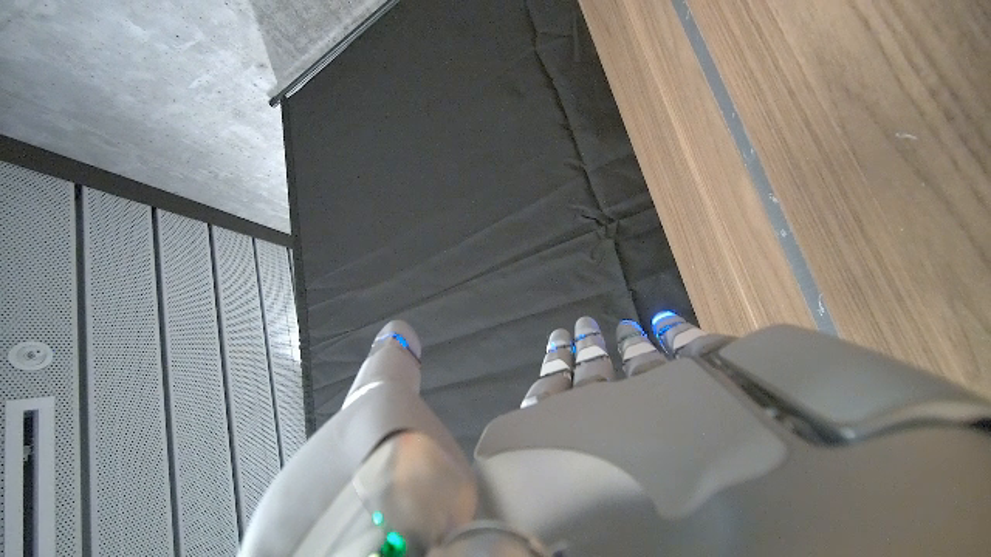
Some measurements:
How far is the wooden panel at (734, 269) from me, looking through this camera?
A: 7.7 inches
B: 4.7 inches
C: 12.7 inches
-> C
